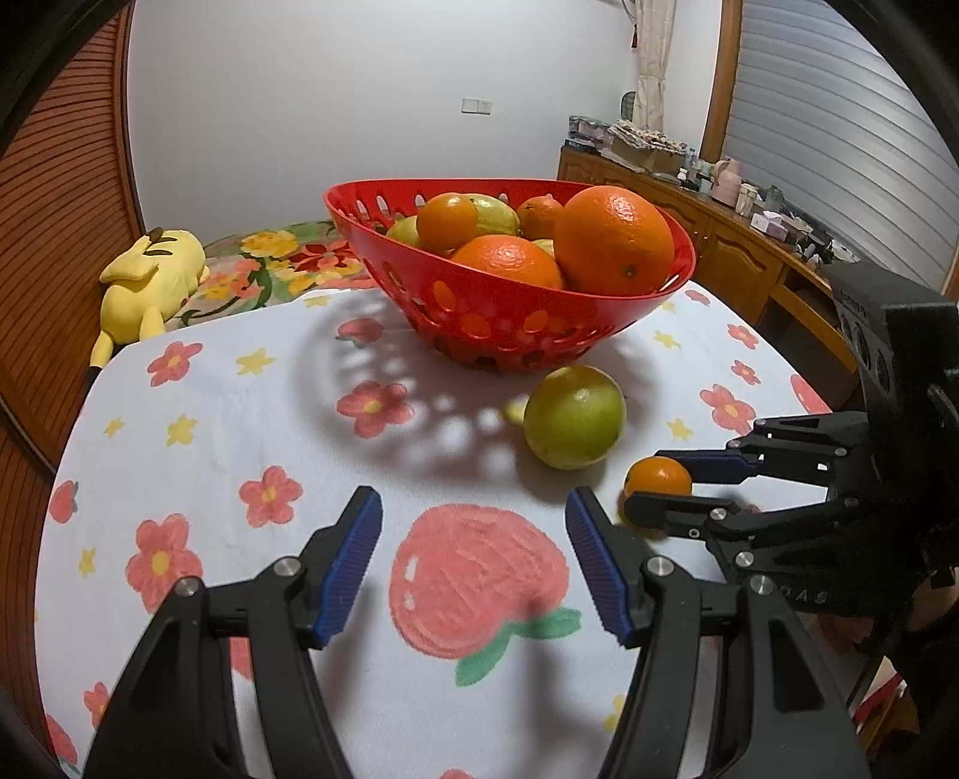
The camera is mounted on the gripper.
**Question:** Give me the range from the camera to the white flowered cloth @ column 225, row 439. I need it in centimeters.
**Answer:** 18.1

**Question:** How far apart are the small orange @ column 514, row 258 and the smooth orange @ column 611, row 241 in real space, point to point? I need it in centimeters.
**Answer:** 5.6

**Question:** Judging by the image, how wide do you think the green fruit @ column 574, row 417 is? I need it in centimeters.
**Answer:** 4.6

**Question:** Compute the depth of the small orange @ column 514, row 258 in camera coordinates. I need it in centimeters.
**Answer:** 20.0

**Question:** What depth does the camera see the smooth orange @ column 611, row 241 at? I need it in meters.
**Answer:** 0.182

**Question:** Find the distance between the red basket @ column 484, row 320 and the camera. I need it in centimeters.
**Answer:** 17.3

